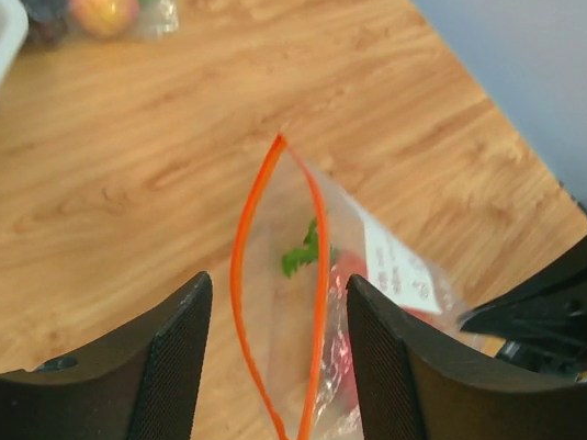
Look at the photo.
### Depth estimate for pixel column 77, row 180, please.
0.39 meters

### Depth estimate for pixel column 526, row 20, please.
0.67 meters

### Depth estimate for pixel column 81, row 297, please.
0.35 meters

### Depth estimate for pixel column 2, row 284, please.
0.33 meters

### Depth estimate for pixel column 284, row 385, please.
0.39 meters

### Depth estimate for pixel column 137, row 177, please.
0.41 meters

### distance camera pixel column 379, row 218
0.51 meters

